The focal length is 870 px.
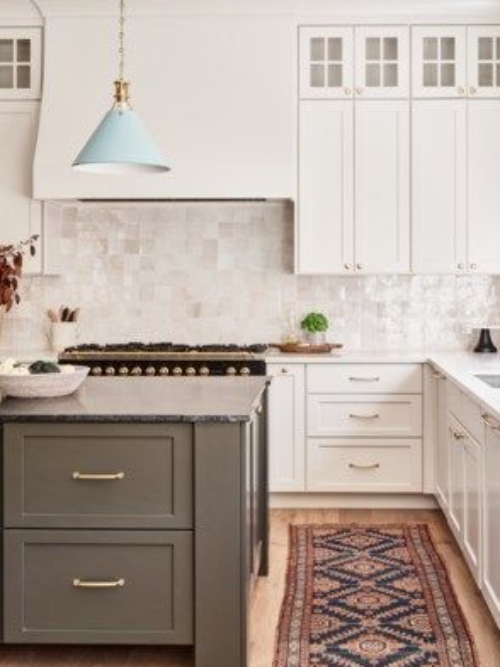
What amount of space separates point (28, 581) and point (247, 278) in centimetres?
272

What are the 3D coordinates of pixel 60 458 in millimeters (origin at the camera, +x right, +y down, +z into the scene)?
(-572, 376, 2713)

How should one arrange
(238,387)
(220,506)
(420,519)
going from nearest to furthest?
(220,506) < (238,387) < (420,519)

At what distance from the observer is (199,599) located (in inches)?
105

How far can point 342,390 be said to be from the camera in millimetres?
4592

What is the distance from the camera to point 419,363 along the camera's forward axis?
4537mm

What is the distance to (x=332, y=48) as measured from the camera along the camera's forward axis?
4.75 metres

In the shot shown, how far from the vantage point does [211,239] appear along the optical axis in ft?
16.9

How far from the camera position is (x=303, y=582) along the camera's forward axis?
140 inches

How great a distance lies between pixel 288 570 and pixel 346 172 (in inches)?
85.7

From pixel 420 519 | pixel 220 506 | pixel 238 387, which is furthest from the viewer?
pixel 420 519

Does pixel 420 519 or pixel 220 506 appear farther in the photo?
pixel 420 519

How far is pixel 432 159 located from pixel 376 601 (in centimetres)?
246

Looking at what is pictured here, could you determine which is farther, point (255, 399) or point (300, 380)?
point (300, 380)

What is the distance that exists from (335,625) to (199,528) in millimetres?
772

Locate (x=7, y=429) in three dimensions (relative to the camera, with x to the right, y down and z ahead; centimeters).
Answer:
(-73, 29, 272)

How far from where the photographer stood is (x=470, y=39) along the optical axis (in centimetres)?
468

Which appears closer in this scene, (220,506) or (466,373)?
(220,506)

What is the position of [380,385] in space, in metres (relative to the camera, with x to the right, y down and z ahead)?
(0.68, 0.27, 4.58)

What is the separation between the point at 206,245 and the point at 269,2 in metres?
1.42

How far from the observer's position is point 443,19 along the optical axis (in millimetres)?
4683

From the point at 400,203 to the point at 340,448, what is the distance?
1367 mm

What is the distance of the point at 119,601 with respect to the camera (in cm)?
271
